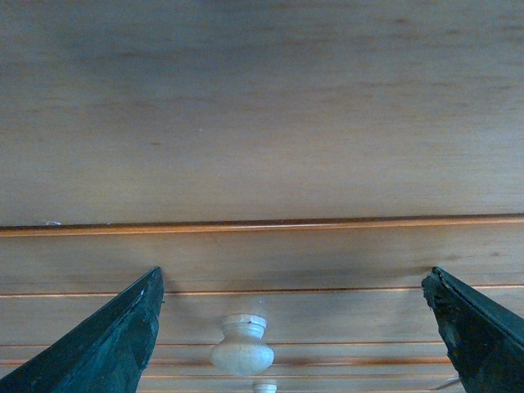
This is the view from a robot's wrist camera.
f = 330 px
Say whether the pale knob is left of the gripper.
yes
